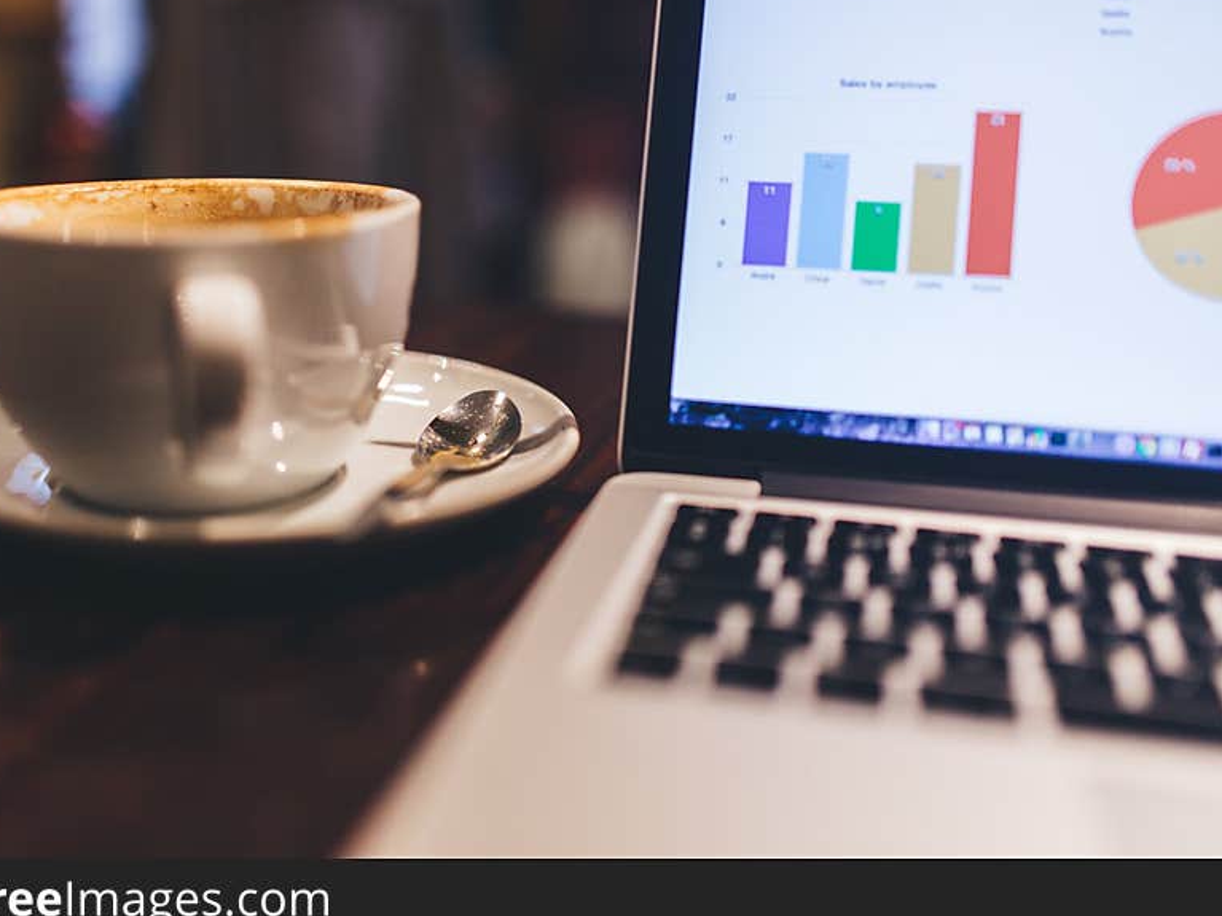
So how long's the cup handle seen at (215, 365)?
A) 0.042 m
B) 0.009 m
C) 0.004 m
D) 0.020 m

A

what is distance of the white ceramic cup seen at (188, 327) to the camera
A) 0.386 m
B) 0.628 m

A

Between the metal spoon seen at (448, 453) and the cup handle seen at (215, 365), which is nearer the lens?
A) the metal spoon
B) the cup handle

B

